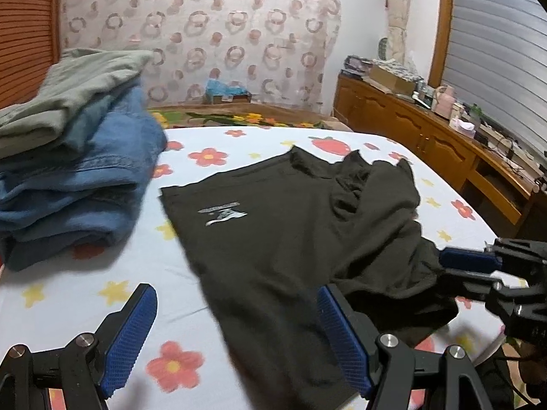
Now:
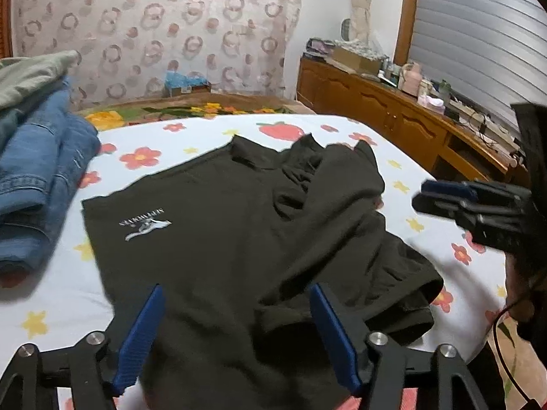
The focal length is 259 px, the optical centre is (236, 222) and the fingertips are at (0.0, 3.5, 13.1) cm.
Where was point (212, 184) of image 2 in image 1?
[278, 186]
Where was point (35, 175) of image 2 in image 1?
[130, 157]
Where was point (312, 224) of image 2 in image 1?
[365, 225]
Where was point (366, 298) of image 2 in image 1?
[408, 282]
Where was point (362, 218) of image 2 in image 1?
[403, 223]
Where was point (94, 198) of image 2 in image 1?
[172, 187]
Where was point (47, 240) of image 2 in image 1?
[131, 218]
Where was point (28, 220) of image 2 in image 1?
[116, 198]
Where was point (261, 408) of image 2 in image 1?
[331, 365]
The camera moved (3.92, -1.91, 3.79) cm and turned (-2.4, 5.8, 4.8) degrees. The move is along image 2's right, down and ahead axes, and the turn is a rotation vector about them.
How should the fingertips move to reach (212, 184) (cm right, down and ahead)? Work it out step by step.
Same point in image 1: (278, 186)
Lens distortion: small
Without the rotation = (278, 186) rotated by (2.4, -5.8, -4.8) degrees = (248, 173)
Disparity in x = 248 - 212 = 36 px
Pixels from centre = 248 - 236 = 12 px
Depth = (focal length * move right - pixels from centre * move ahead) / disparity = (259 * 3.92 - 12 * 3.79) / 36 = (1015.28 - 45.48) / 36 = 969.8 / 36 = 26.9 cm
Right of the camera = (x - centre x) * depth / focal length = (212 - 236) * 26.9 / 259 = -2.5 cm
Down from the camera = (y - centre y) * depth / focal length = (184 - 222) * 26.9 / 259 = -3.9 cm
Offset = (right, down, depth) - fingertips = (-2.5, -3.9, 26.9) - (0.0, 3.5, 13.1) = (-2.5, -7.4, 13.8) cm
Would the fingertips close on that exact spot? no
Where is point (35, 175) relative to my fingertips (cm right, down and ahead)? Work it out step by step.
Same point in image 1: (130, 157)
Lens distortion: too large to triangulate
Depth ≈ 15.0 cm
Right of the camera ≈ -15.3 cm
Down from the camera ≈ -3.6 cm
Offset = (right, down, depth) - fingertips = (-15.3, -3.6, 15.0) - (0.0, 3.5, 13.1) = (-15.3, -7.1, 1.9) cm
Would the fingertips close on that exact spot? no
